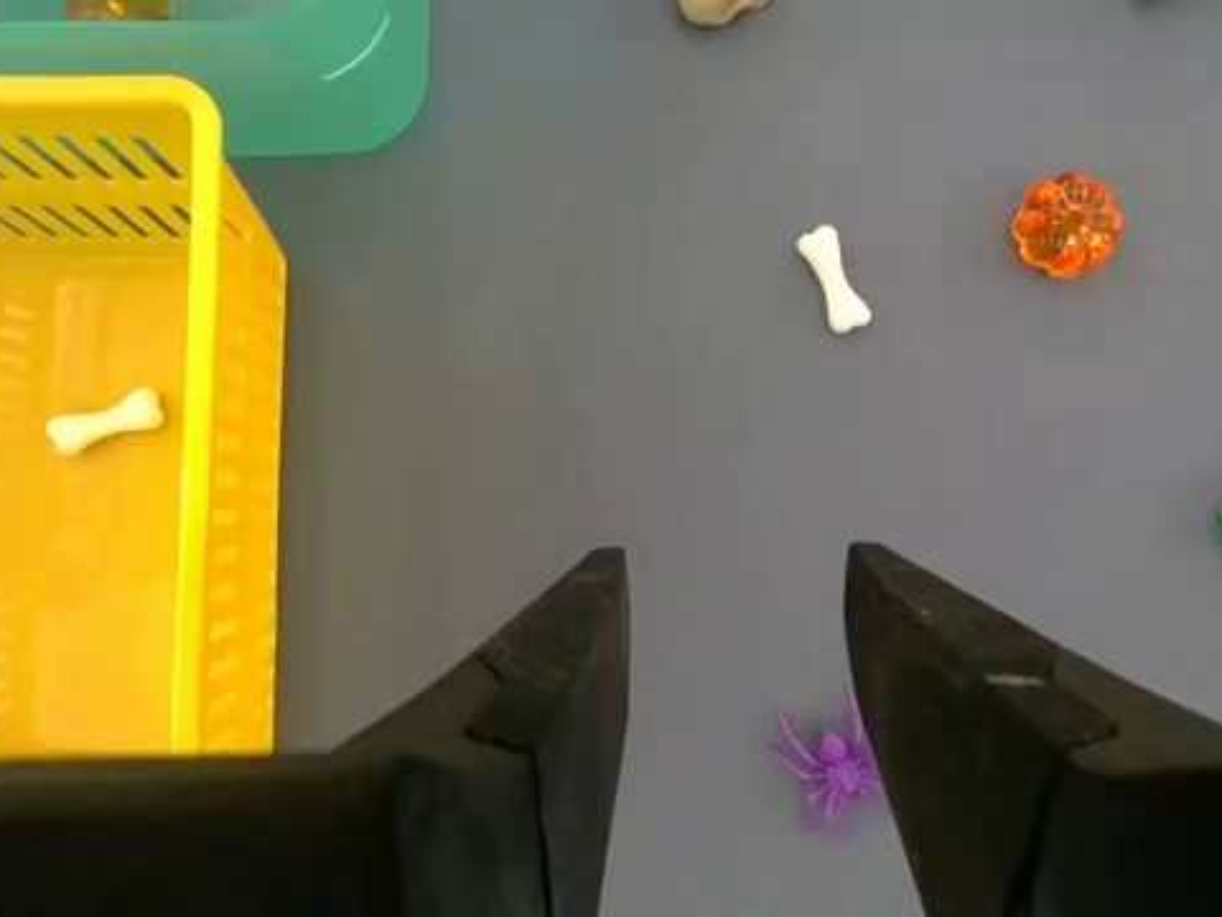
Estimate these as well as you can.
1. Tell me if the pumpkin at x=1065, y=225 would slide into a 0.035 m opening without touching the sides. Write 1 for yes and 0 for no.
1
2. How far does the camera sit from the yellow basket at x=21, y=115? (in m)
About 0.147 m
3. Any idea how far the pumpkin at x=1065, y=225 is from the yellow basket at x=21, y=115? (in m)
About 0.214 m
4. Tell me how far it is between the purple spider at x=828, y=767 and the white bone at x=105, y=424. (in m)
About 0.185 m
